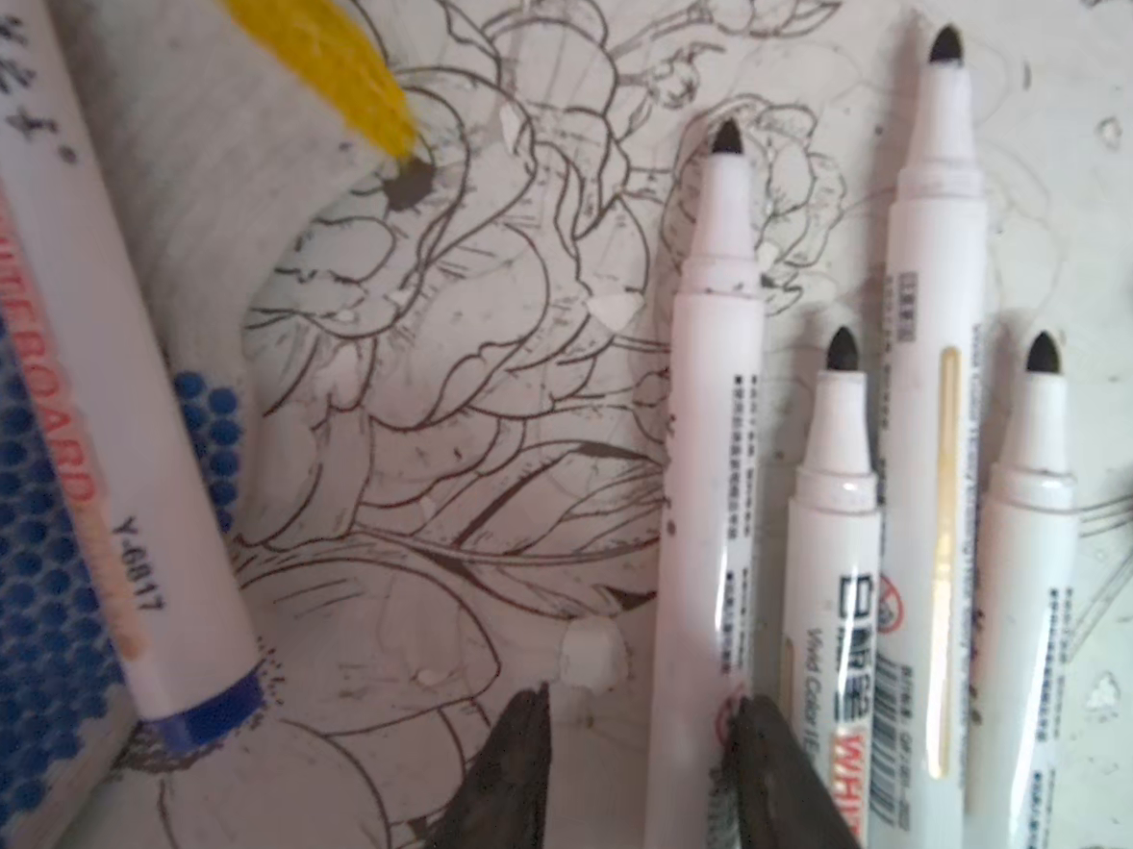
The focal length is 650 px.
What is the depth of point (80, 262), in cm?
8.0
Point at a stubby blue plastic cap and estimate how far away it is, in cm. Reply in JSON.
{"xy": [187, 731], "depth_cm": 8.3}
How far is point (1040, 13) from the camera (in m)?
0.10
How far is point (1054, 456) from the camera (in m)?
0.10
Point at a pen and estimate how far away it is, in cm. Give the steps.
Location: (718, 318)
Edges: (661, 535), (752, 540)
Span in the image = √((752 - 661)² + (540 - 535)²) = 91 px
True span ≈ 1.3 cm
Distance = focal length × true span / span in the image = 650 × 1.3 / 91 = 9.3 cm
